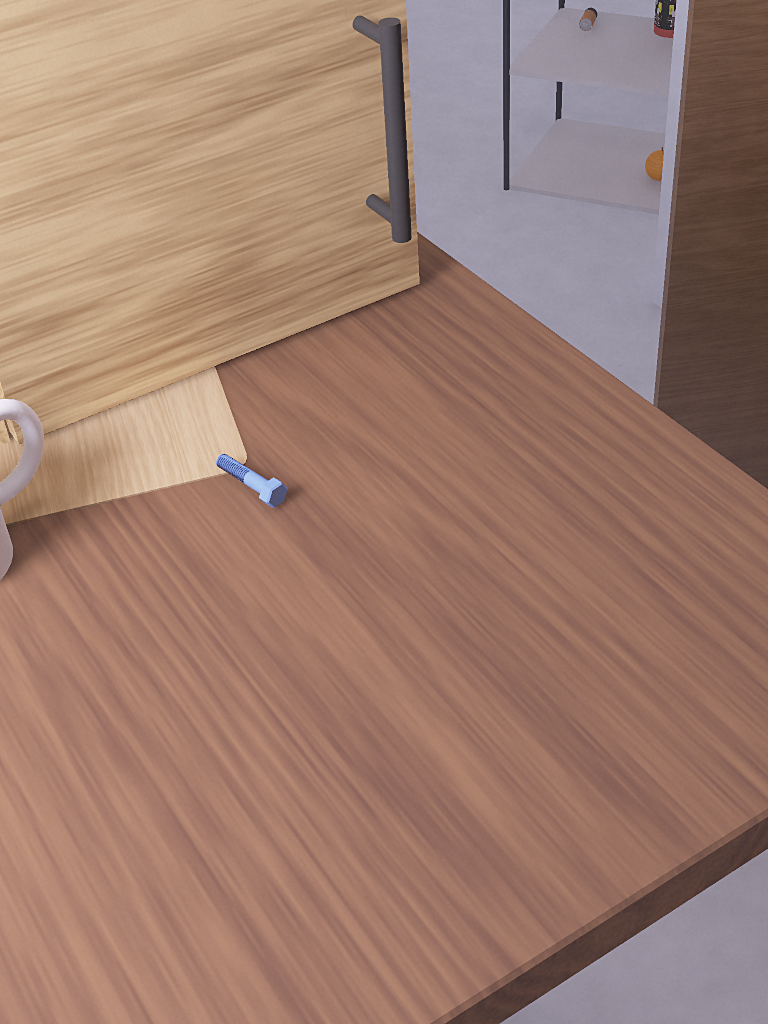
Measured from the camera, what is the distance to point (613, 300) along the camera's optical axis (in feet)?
7.848

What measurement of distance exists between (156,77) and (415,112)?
241.7cm

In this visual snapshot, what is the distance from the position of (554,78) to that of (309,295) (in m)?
1.887

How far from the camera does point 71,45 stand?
63.0 centimetres

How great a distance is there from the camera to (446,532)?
0.668 m

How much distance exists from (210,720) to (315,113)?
1.079 ft

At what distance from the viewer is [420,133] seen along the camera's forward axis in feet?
9.534

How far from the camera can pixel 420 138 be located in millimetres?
2889

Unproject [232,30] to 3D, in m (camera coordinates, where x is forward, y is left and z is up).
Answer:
(0.670, 0.074, 0.234)

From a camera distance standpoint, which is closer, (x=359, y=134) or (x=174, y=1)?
(x=174, y=1)

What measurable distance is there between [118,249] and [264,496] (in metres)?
0.149

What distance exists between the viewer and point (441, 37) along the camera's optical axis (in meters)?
3.269

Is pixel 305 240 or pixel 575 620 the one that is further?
pixel 305 240

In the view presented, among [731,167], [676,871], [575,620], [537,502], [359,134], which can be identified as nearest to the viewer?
[676,871]

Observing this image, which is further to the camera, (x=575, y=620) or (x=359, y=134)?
(x=359, y=134)

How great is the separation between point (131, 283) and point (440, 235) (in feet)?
6.330

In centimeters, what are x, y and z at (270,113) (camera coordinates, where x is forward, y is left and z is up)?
(70.7, 5.8, 20.5)

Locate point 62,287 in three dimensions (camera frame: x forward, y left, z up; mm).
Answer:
(696, 162, 113)

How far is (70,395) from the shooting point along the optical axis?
0.735 m

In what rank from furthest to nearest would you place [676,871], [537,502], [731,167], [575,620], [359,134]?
1. [731,167]
2. [359,134]
3. [537,502]
4. [575,620]
5. [676,871]

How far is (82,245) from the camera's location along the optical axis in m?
0.689

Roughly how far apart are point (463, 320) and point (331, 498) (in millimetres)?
170

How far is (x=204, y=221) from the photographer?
2.366 ft
